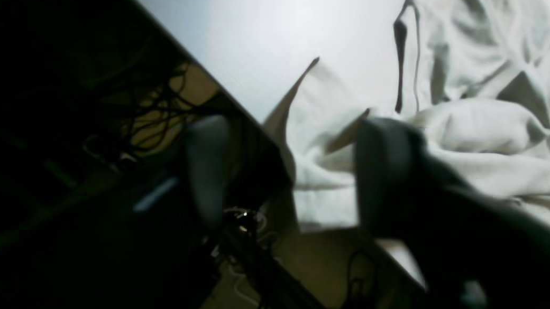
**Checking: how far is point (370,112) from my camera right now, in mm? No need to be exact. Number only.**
245

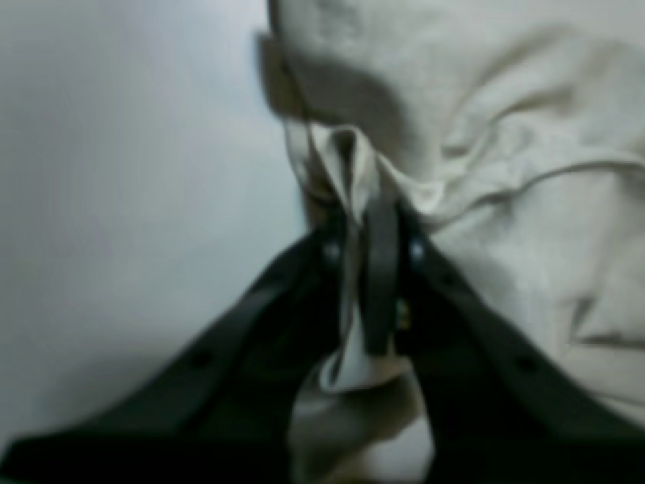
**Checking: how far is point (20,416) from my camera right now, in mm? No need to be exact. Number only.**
125

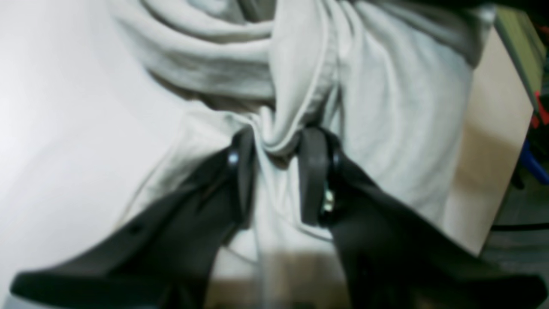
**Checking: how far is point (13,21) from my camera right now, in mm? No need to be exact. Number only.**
82

